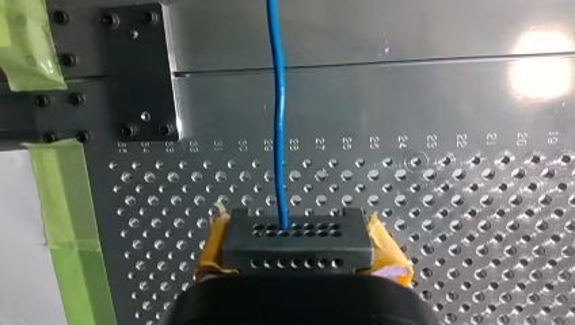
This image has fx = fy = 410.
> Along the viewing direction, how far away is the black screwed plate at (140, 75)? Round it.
The depth of the black screwed plate at (140, 75) is 31 centimetres.
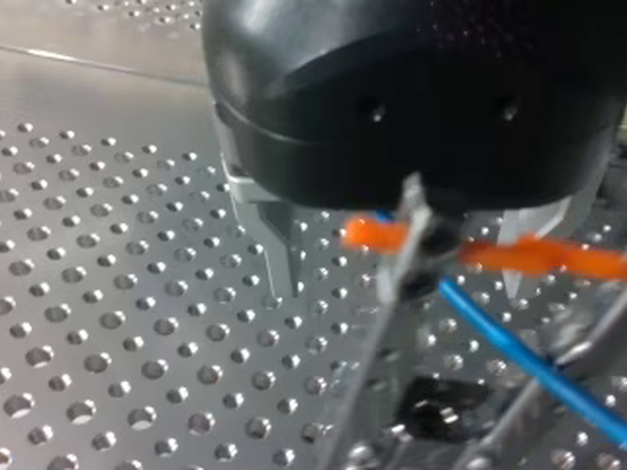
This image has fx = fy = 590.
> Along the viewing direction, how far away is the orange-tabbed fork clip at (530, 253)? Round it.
The depth of the orange-tabbed fork clip at (530, 253) is 6 centimetres.
